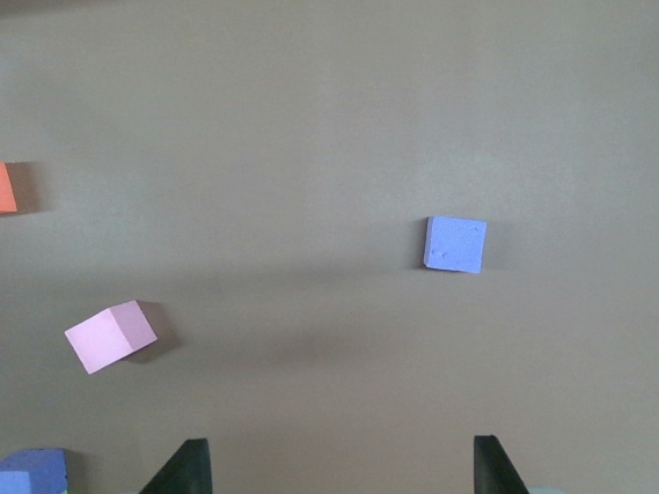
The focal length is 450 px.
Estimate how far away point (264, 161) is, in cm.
55.7
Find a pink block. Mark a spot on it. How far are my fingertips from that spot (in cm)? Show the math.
Where the fingertips would meet: pixel (343, 442), depth ≈ 16.4 cm
Pink block: pixel (119, 330), depth ≈ 52.4 cm
Forward = object depth - fingertip depth = 52.4 - 16.4 = 36.0 cm
Right of the fingertips ≈ -28.8 cm
Down from the fingertips ≈ 0.0 cm
Distance = √(forward² + right² + down²) = √(36.0² + (-28.8)² + 0.0²) = 46.1 cm
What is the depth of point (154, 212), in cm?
56.7
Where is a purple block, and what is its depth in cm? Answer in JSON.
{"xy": [35, 473], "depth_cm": 55.4}
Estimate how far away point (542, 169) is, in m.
0.55
